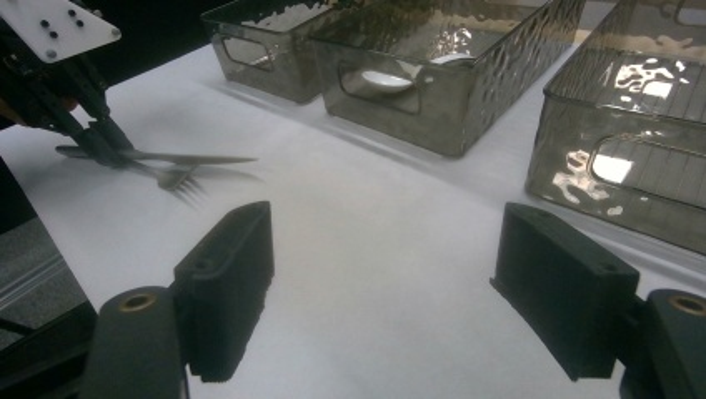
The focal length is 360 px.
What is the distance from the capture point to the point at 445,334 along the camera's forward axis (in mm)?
189

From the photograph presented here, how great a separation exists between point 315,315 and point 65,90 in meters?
0.294

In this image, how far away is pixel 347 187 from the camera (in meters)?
0.282

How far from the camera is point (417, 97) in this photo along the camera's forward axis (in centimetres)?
26.9

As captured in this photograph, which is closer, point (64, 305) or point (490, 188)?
point (490, 188)

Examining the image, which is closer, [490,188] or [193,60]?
[490,188]

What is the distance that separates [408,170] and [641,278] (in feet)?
0.525

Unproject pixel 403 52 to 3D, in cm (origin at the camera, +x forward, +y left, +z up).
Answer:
(42.8, -6.1, 17.5)

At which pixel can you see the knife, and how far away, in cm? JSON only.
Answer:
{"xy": [200, 157], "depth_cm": 33.1}

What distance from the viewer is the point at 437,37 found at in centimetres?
45.7

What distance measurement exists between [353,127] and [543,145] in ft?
0.562

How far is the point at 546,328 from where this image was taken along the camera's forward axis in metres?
0.081

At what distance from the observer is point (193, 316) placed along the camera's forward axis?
66 mm

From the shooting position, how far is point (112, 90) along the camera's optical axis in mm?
474

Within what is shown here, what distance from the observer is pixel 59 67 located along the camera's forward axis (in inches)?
11.56

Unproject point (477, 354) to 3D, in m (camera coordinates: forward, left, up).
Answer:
(0.180, -0.062, -0.078)

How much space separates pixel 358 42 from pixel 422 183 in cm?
17.7

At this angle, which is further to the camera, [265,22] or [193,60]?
[193,60]
